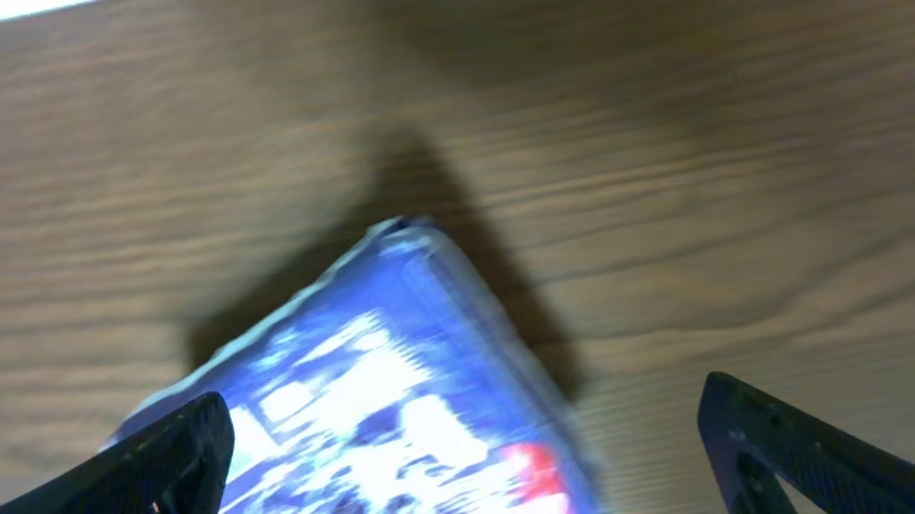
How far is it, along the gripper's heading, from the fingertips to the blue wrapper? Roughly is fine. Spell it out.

two inches

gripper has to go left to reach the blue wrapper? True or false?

true

